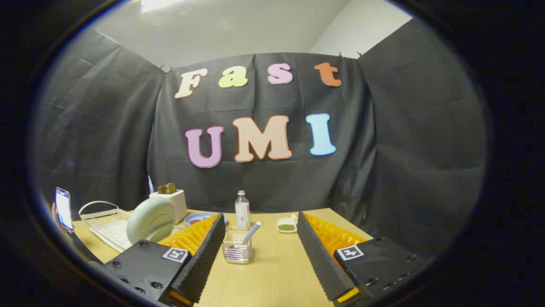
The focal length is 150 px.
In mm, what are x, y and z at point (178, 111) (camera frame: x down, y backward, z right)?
(-401, -1075, -777)

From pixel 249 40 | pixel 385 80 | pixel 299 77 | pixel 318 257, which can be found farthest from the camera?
pixel 249 40

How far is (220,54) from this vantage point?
1.742 m

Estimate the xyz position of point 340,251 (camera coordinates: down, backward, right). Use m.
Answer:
(0.063, -0.064, 0.039)

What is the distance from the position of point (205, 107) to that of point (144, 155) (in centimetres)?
67.5

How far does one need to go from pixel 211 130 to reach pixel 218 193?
51.0 centimetres

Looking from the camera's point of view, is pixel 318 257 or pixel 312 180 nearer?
pixel 318 257

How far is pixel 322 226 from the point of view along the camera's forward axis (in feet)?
0.360

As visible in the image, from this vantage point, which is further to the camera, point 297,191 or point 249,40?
point 249,40

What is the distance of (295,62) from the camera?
3.546 ft

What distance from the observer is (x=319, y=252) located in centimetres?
7.8

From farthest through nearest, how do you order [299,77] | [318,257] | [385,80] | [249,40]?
[249,40] → [299,77] → [385,80] → [318,257]

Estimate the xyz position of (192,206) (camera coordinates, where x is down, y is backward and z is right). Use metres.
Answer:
(0.441, -0.963, -0.583)

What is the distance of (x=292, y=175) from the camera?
956mm

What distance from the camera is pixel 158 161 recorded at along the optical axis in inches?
38.22

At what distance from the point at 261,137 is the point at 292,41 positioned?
6.741 ft

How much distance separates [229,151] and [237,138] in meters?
0.107

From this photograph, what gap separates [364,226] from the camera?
0.835 metres

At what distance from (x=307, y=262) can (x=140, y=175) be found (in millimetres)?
1227

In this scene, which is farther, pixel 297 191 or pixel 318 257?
pixel 297 191

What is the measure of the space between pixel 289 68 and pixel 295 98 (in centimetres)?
34.0

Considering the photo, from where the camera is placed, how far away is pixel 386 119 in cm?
79.2

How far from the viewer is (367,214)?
0.846m
